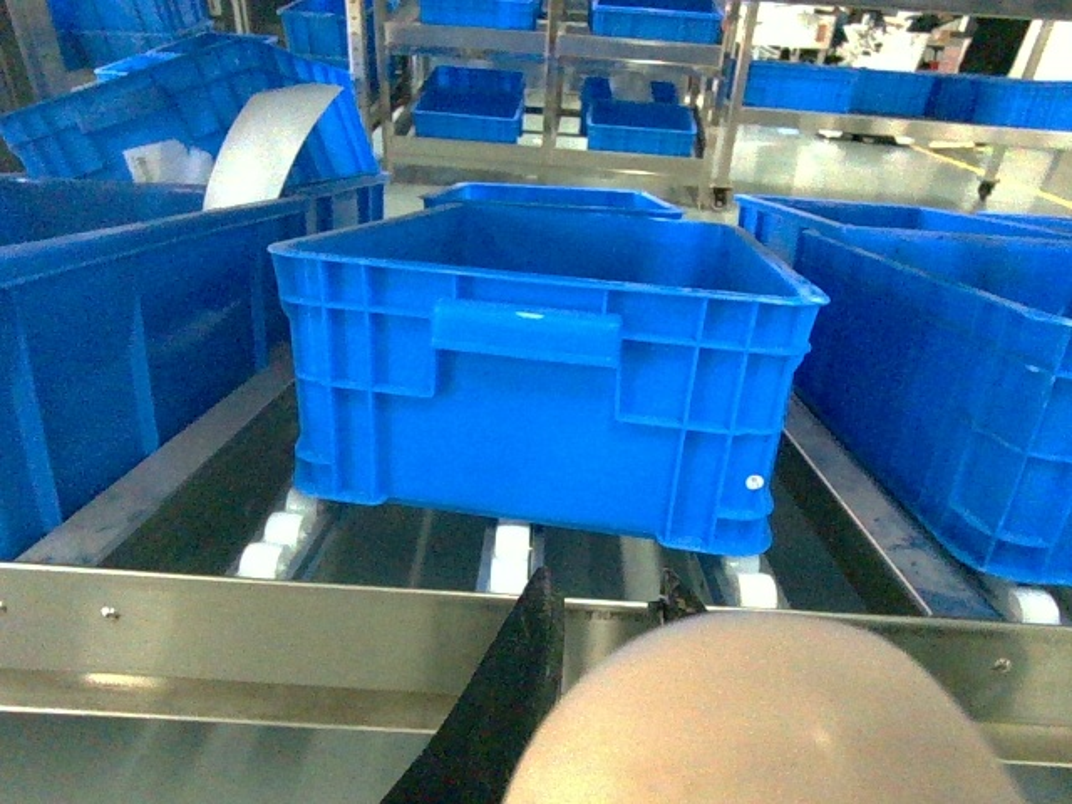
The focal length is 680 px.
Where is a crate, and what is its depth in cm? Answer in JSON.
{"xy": [587, 381], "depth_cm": 38.5}
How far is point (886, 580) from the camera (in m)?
0.385
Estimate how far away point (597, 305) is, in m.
0.363
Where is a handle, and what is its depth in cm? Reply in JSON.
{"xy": [478, 327], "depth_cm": 36.4}
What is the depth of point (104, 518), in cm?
38.4
